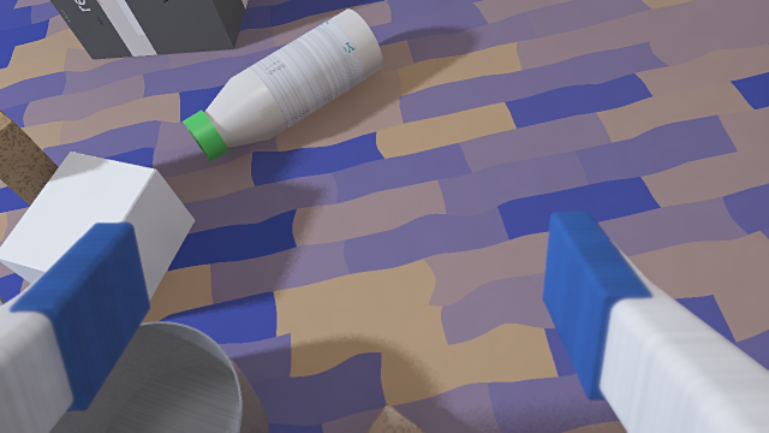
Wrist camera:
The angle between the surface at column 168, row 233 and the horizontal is 90°.
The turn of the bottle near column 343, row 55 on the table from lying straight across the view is 36°.
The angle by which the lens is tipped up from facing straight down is 34°.
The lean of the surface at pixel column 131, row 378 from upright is 6°.
